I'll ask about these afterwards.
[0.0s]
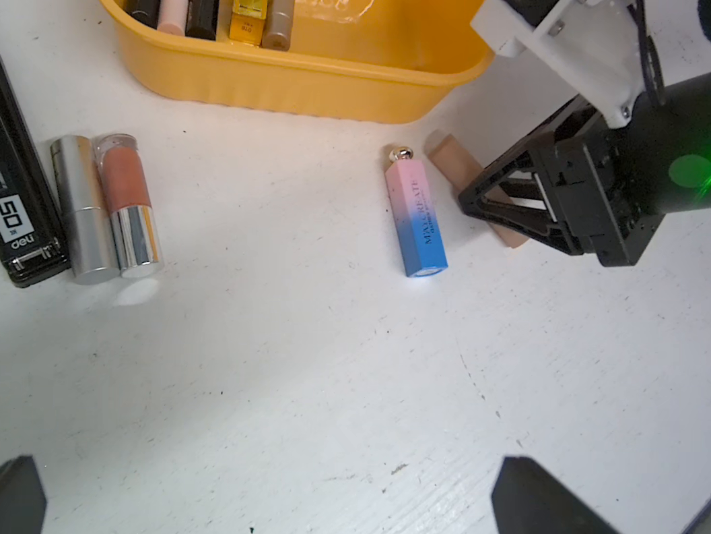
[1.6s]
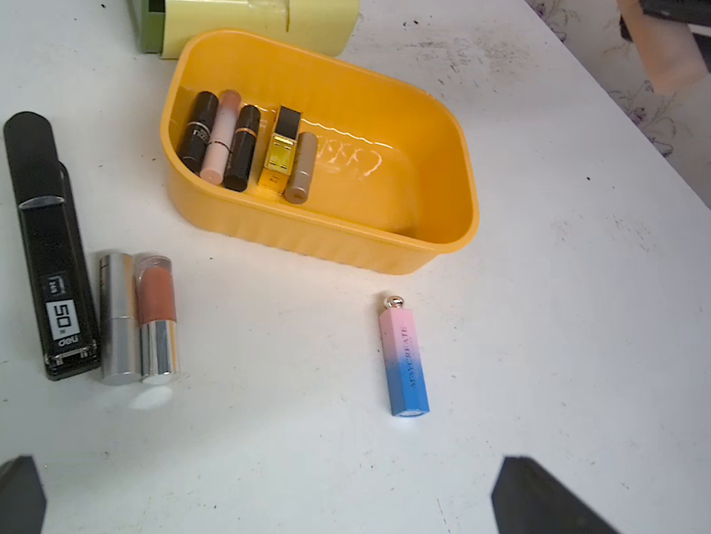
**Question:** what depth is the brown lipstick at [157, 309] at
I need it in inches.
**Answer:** 10.7

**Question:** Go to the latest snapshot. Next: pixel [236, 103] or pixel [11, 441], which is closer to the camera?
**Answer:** pixel [11, 441]

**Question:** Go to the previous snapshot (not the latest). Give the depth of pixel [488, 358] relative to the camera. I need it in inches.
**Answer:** 11.9

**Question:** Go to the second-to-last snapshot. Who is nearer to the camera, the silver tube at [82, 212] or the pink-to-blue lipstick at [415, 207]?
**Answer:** silver tube

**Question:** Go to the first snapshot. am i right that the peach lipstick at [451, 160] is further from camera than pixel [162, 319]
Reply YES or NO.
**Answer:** YES

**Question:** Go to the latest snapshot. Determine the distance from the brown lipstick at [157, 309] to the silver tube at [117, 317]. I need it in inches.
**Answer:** 1.0

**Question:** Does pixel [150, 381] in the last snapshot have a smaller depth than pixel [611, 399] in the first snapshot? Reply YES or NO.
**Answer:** YES

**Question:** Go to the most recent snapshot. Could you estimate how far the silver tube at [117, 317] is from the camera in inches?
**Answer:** 10.2

